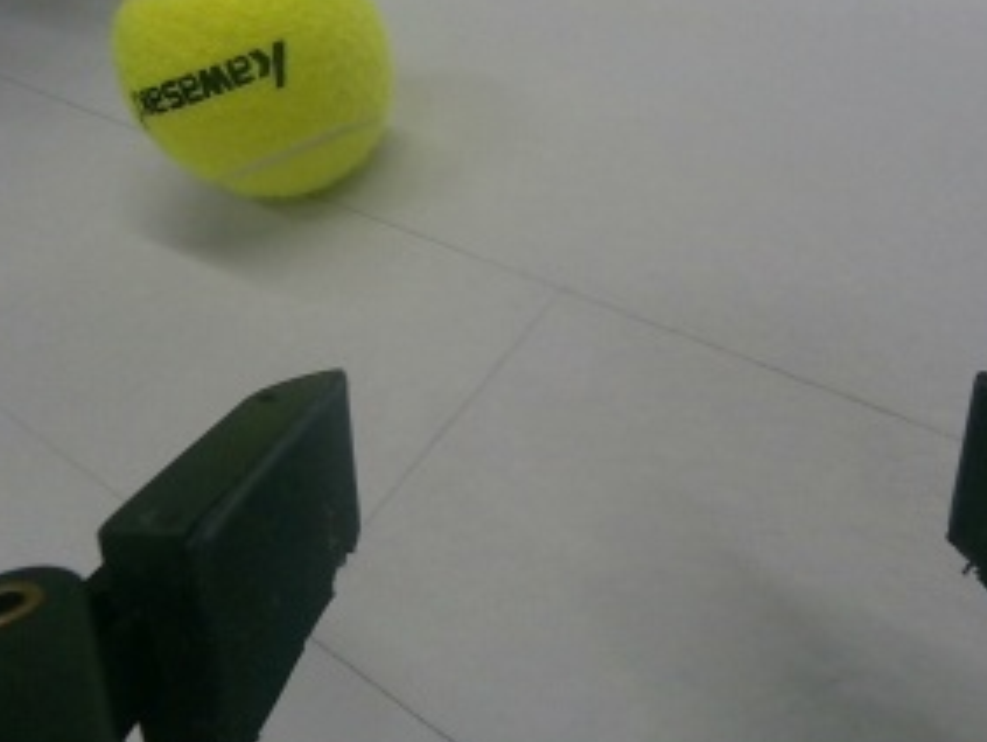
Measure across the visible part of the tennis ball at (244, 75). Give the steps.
Physical span ~ 6.2 cm
Opposite edges: (120, 75), (390, 75)
Apparent span = 390 - 120 = 270 px
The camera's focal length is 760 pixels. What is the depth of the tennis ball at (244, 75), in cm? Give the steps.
Depth = focal length * physical span / apparent span = 760 * 6.2 / 270 = 17.5 cm
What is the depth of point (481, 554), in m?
0.14
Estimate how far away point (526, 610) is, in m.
0.14
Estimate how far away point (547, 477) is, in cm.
15.3
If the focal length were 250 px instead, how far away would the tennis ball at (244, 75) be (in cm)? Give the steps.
Depth = focal length * physical span / apparent span = 250 * 6.2 / 270 = 5.7 cm
